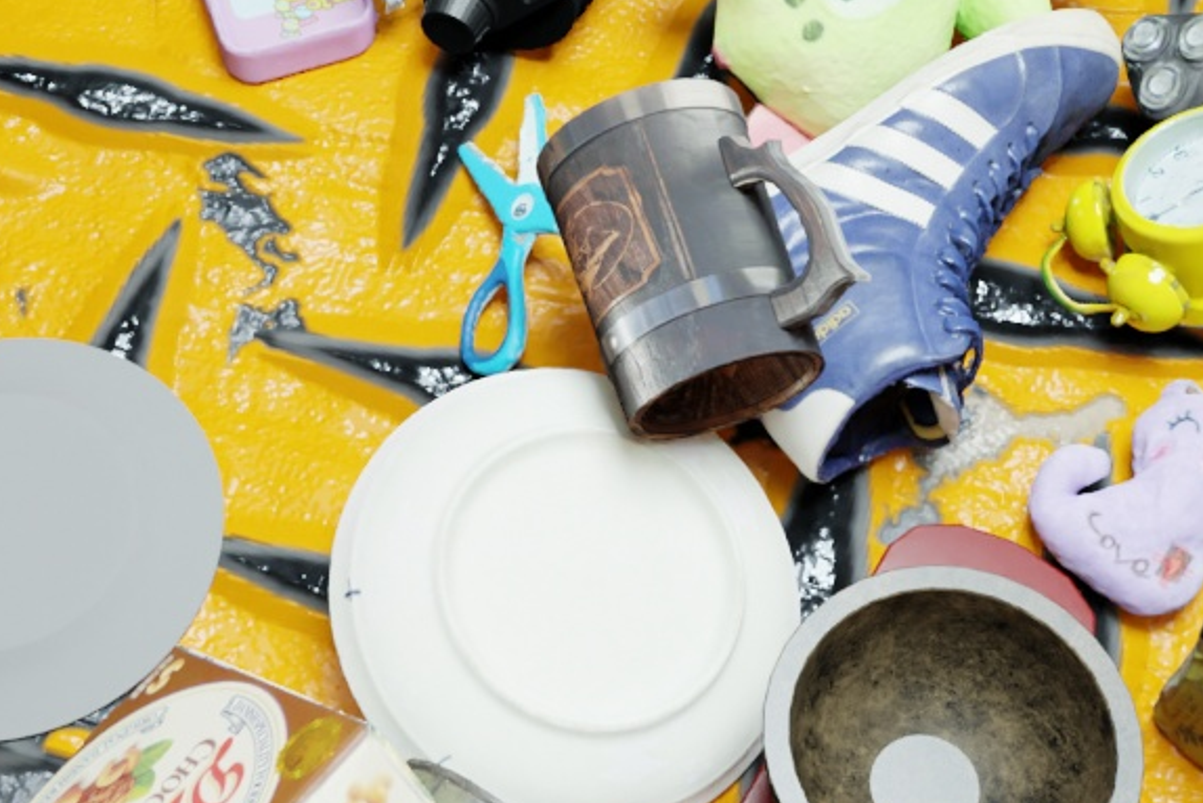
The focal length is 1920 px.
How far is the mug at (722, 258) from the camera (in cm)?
68.9
